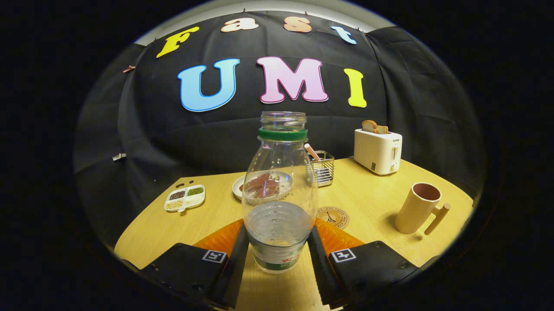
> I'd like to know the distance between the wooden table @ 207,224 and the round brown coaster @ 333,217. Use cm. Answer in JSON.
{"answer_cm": 28.9}
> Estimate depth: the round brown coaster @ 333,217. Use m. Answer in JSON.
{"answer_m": 0.277}
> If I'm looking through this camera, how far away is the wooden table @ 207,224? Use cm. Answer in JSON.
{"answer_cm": 27.0}
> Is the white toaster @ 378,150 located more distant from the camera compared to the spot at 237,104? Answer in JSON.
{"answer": false}
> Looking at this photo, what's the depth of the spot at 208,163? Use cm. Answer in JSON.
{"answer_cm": 62.0}
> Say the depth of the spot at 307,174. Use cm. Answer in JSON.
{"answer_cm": 9.5}
